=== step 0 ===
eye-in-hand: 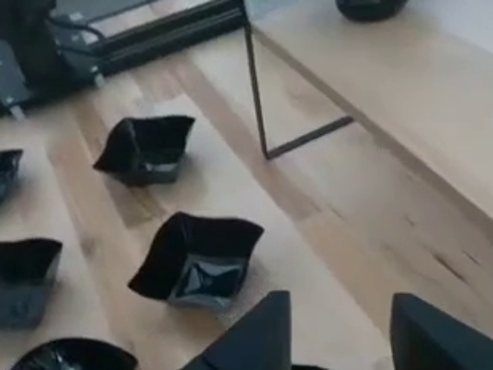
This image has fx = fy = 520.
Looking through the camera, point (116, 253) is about 47.3 centimetres away.
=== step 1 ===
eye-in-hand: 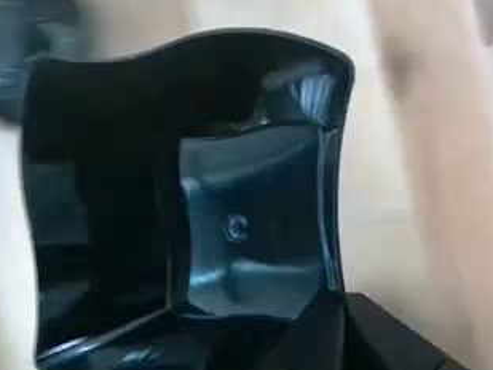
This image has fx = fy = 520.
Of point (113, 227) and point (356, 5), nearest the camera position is point (113, 227).
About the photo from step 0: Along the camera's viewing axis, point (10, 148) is 57.7 centimetres out.
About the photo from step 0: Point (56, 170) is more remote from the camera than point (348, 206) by 11.0 centimetres.
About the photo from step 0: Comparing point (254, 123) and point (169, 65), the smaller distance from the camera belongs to point (254, 123).
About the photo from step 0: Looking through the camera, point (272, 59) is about 68.5 centimetres away.
